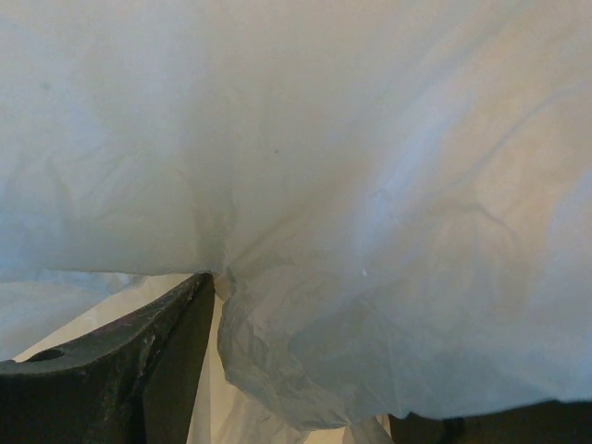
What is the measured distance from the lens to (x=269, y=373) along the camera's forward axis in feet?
0.452

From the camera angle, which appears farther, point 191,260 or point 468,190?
point 191,260

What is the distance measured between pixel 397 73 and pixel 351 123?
0.83 inches

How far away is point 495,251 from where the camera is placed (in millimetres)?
130

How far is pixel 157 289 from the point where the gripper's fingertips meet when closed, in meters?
0.053

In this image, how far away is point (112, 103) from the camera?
135 mm

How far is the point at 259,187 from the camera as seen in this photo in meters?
0.142

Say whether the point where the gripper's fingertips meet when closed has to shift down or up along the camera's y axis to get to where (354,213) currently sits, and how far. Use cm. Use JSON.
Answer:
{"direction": "up", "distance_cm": 2.4}

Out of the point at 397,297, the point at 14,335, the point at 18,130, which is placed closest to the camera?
the point at 397,297

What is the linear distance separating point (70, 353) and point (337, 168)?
94 mm

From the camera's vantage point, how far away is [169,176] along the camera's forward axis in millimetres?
146

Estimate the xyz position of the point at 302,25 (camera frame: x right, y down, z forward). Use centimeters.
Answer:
(0.2, -6.0, 12.2)

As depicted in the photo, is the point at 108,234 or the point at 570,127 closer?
the point at 570,127

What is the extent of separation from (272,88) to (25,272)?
0.433 ft

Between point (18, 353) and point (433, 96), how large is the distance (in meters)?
0.192

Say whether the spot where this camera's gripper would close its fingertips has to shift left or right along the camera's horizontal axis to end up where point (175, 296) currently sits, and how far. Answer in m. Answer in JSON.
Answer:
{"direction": "left", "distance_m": 0.032}

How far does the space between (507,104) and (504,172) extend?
2.2 cm

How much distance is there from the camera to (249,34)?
0.402ft

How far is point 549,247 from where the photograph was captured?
0.129 metres

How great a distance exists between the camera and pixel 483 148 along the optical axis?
0.134 metres

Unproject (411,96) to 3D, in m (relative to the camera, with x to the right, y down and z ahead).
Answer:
(0.038, -0.041, 0.131)

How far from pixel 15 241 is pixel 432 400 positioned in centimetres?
16.3

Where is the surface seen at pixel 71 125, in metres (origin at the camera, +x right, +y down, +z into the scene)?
(-0.078, -0.034, 0.139)

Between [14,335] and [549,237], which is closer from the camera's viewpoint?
[549,237]

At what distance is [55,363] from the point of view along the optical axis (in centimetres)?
6.8

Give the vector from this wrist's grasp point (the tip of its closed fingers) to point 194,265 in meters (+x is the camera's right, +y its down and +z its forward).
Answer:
(-0.038, -0.004, 0.008)

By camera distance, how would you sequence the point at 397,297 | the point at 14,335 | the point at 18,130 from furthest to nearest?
the point at 14,335 → the point at 18,130 → the point at 397,297
